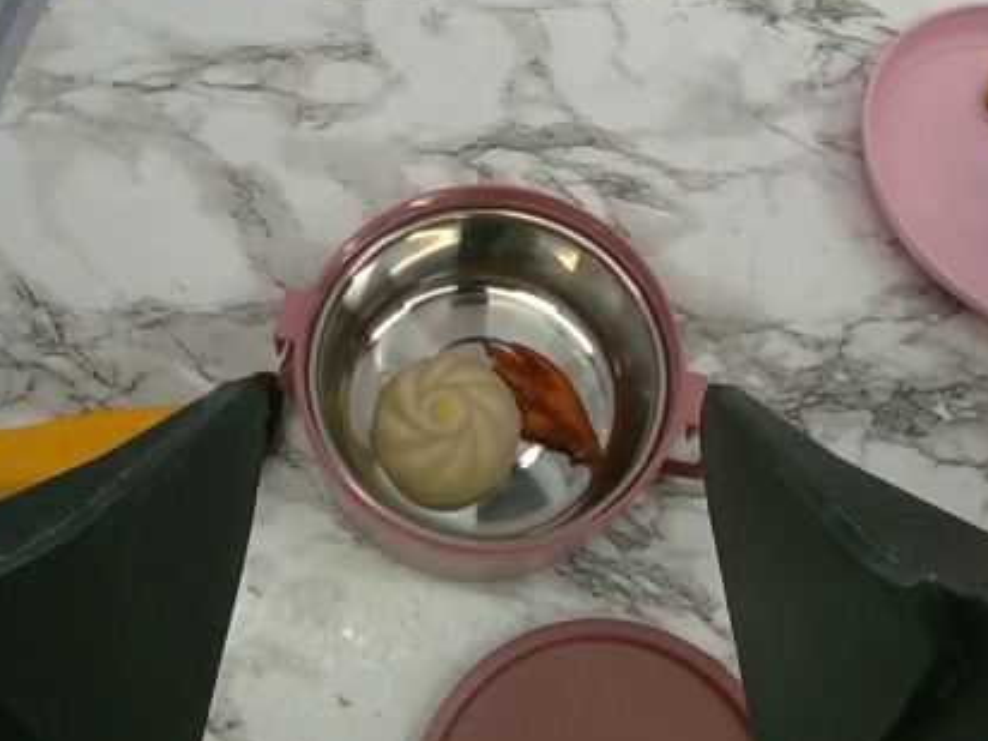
Q: If the camera swivels sideways, in which direction, left or right, does the pink plate near [943, 166] get centred before it is lost?
A: right
Q: If the camera were level and pointing due south, would the pink plate near [943, 166] be toward the east or west?
A: west
